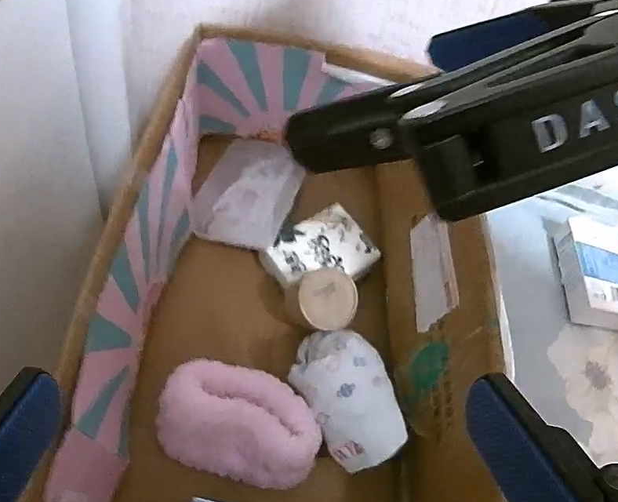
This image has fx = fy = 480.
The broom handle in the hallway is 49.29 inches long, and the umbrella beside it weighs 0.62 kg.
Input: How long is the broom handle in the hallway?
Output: The broom handle is 49.29 inches long.
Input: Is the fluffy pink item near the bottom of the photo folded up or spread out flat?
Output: The fluffy pink item is folded up.
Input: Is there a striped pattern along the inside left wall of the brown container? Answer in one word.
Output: Yes
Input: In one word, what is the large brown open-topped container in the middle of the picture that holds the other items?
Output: Box
Input: Farther one, the black-and-white box at (324, 244) or the round beige jar at (328, 299)?
Output: the black-and-white box
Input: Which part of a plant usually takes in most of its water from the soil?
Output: The roots usually take in most of a plant's water from the soil.
